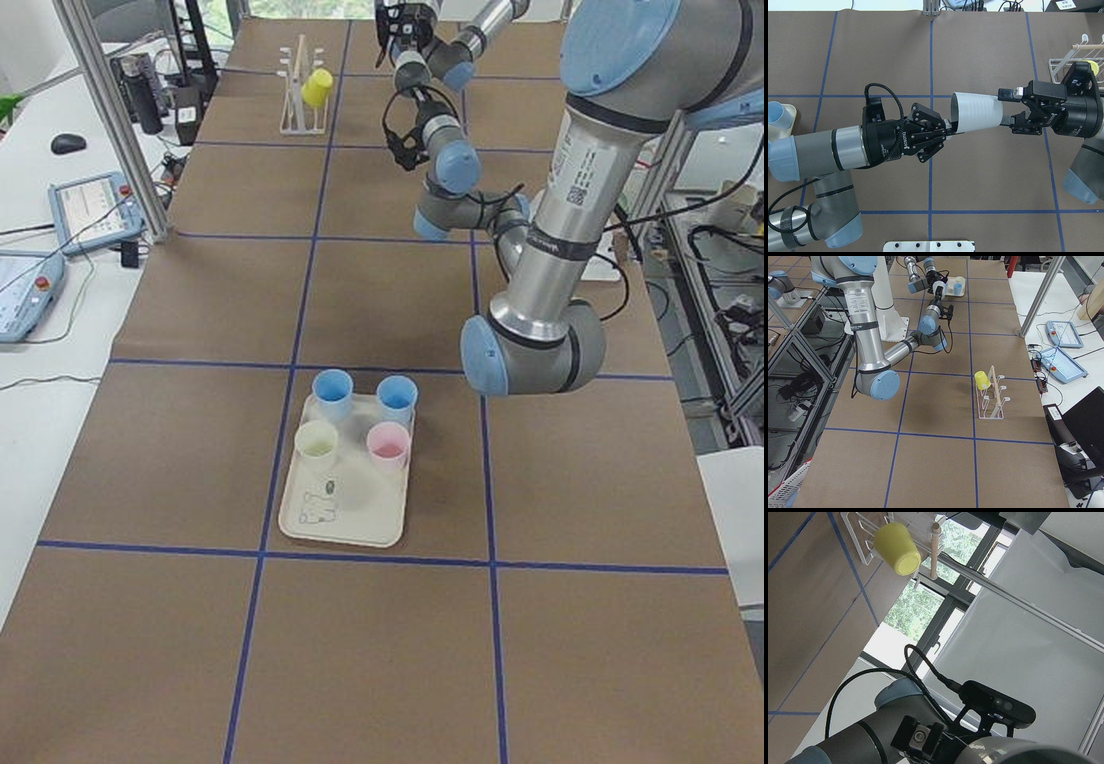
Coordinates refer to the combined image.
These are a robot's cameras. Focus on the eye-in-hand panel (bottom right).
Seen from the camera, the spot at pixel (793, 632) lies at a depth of 697 mm.
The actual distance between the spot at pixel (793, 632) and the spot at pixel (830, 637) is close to 214 mm.
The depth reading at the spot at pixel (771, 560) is 509 mm.
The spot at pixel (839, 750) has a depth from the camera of 394 mm.
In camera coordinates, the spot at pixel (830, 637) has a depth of 911 mm.
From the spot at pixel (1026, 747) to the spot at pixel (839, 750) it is 279 mm.
